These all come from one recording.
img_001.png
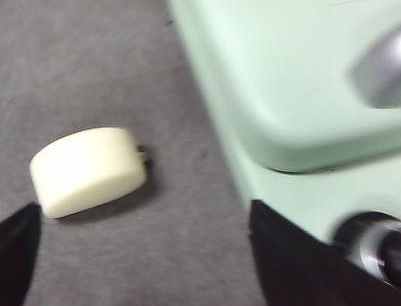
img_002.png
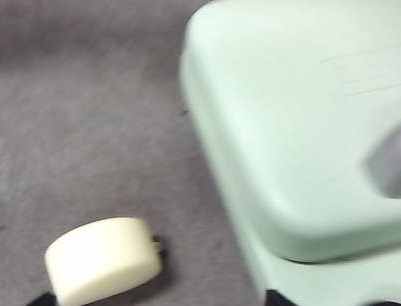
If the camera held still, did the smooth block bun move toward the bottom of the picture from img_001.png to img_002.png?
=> yes
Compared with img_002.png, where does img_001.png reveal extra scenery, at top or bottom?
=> bottom
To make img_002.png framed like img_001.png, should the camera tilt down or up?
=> down
